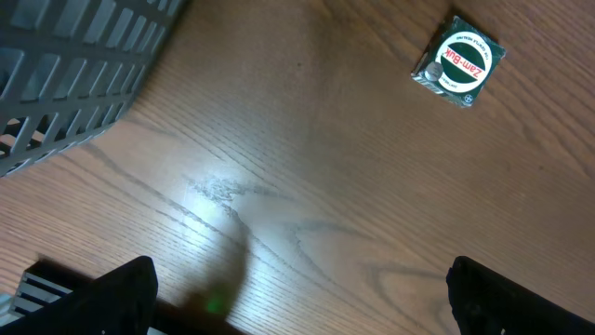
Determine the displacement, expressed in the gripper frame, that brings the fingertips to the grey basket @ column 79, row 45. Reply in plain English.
Seen from the gripper's frame, the fingertips reach the grey basket by moving 11.5 cm left, 6.1 cm up and 9.9 cm forward.
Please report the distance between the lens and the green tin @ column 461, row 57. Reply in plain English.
In camera coordinates, the green tin has a depth of 28.6 cm.
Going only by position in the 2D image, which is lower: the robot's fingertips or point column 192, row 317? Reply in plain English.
In the 2D image, point column 192, row 317 appears lower than the robot's fingertips.
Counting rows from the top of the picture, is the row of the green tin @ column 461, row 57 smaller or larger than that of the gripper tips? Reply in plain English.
The row number is smaller for the green tin @ column 461, row 57.
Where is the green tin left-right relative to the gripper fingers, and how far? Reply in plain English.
The arm's lateral step to align the jaws with the green tin is 15.5 cm right.
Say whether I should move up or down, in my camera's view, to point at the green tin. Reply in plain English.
Judging by the wrist camera, the tool tip reaches alignment with the green tin by moving up.
